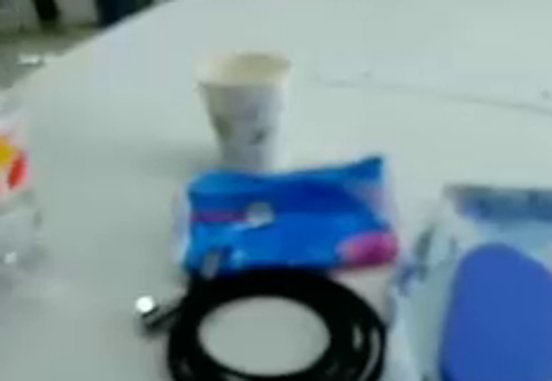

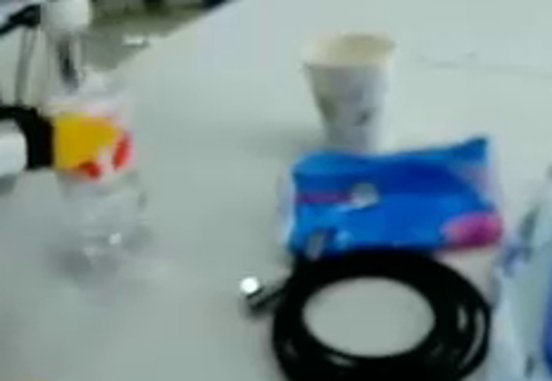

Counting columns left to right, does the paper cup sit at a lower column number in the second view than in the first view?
no

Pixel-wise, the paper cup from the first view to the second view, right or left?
right

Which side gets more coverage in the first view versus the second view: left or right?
right

